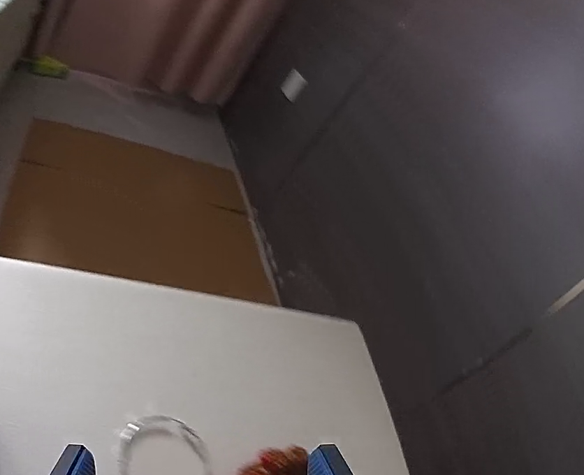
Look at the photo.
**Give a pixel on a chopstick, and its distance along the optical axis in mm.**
no chopstick in this image

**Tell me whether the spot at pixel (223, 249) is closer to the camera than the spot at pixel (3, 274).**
nope

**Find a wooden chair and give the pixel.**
not found

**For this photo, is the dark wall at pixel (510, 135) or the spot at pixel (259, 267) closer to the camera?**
the dark wall at pixel (510, 135)

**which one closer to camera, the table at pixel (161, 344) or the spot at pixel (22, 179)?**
the table at pixel (161, 344)

